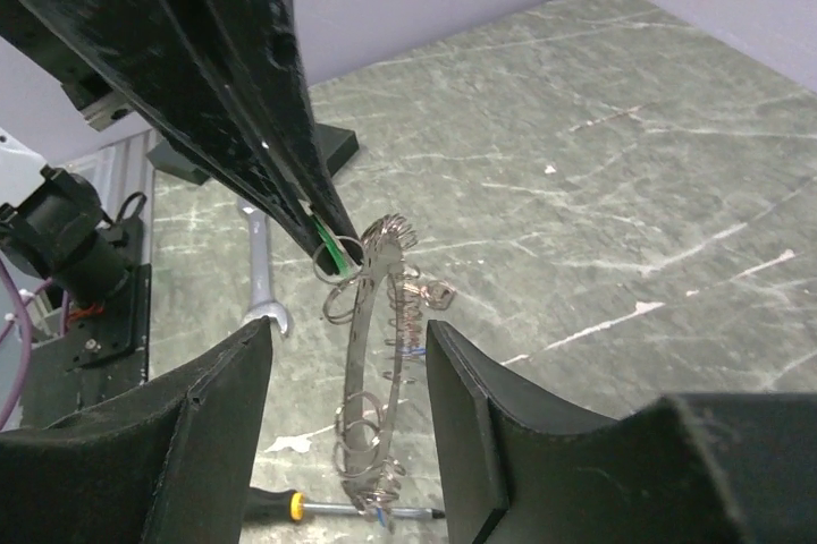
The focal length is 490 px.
If the end effector travels 2.5 centimetres straight along where it's pointed, does it stop short of the screwdriver at (x=270, y=504)? True or false?
Answer:
False.
How much left-right adjustment before the fingers are lined up with the screwdriver at (x=270, y=504)? In centimetres, please. Digits only. Count right as positive.
Answer:
-6.2
